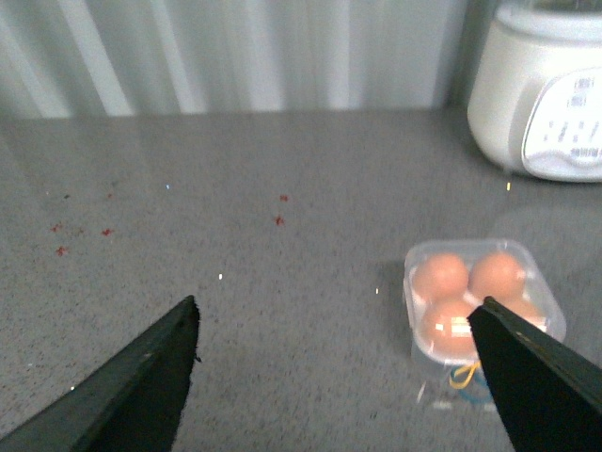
Input: Give the depth of the spot at (241, 236) relative to the camera. (Unit: cm)
Output: 42.3
Input: Could you estimate how far the spot at (546, 41) is from the camera? (Unit: cm)
Output: 38.3
Input: The spot at (127, 149) vs the spot at (531, 252), which is nearer the lens?
Output: spot at (531, 252)
Input: Calculate the distance from the spot at (439, 83) to the spot at (531, 252). (Unit: cm)
Output: 39.4
Input: What's the range from the camera to the spot at (265, 285)? (Unit: cm)
Output: 36.3
Input: Judging from the image, how far is the spot at (265, 285) from the spot at (546, 41)? (Unit: cm)
Output: 37.9
Input: How far back from the lens is the spot at (348, 31)? (Unit: cm)
Output: 61.4
